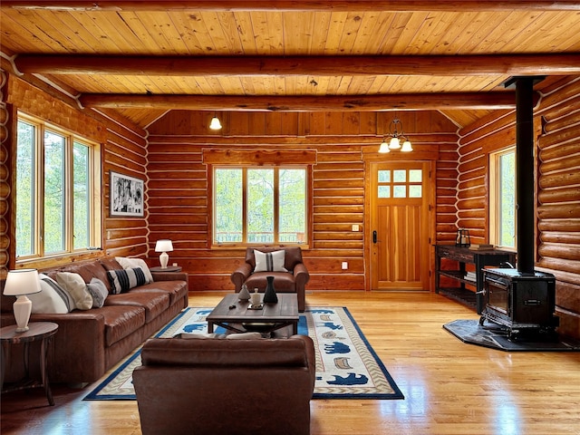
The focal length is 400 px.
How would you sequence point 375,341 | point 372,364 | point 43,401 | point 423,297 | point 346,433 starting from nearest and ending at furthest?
point 346,433 < point 43,401 < point 372,364 < point 375,341 < point 423,297

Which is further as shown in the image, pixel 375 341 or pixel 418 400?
pixel 375 341

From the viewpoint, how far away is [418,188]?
7520 millimetres

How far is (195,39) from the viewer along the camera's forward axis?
12.5 feet

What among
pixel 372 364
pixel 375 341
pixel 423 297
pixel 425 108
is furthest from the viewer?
pixel 423 297

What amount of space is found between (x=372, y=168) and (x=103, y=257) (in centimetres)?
482

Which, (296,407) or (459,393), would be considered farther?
(459,393)

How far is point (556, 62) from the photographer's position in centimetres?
407

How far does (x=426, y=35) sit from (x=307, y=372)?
127 inches

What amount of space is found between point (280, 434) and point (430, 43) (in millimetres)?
3642

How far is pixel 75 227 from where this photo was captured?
17.3 ft

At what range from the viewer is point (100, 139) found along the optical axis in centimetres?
567

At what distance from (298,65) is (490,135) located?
12.3 ft

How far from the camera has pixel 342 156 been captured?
296 inches

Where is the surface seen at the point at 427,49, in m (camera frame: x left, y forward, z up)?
(-1.39, 4.05, 1.70)

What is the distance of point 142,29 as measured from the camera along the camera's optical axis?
141 inches

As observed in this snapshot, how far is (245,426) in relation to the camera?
2.07 m

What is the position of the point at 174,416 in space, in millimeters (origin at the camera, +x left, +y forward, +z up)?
(583, 2025, -1004)

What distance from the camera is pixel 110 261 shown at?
5.26m

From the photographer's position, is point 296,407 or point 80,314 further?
point 80,314

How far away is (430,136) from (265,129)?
3.09 m

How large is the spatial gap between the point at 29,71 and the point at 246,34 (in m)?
2.29

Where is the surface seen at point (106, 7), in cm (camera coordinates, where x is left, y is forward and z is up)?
(136, 298, 156)
